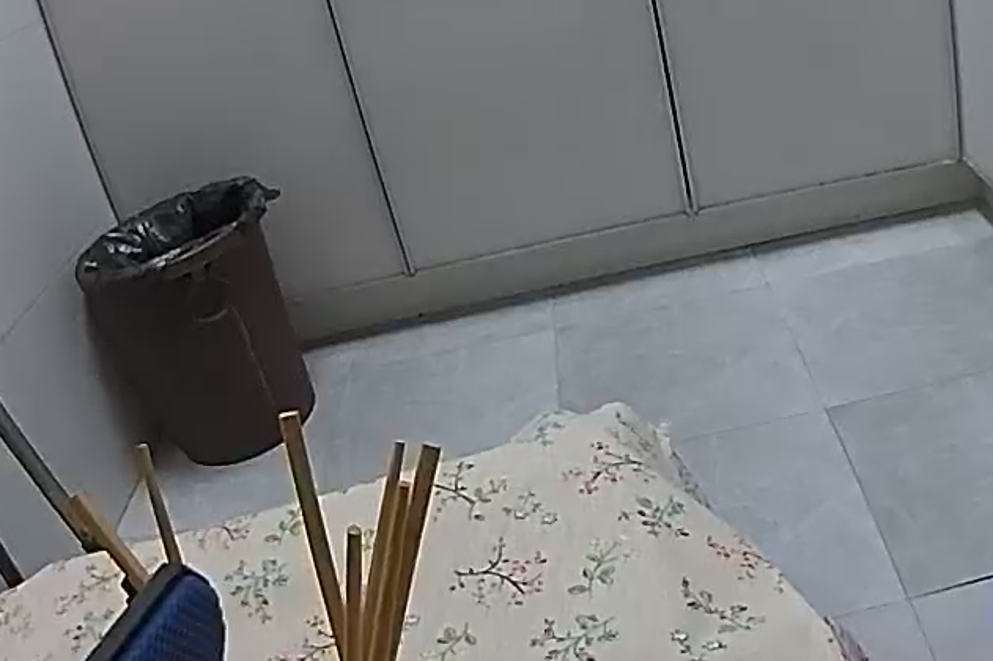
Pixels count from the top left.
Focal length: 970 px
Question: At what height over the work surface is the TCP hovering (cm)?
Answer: approximately 29.8 centimetres

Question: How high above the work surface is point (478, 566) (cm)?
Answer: approximately 0.0 centimetres

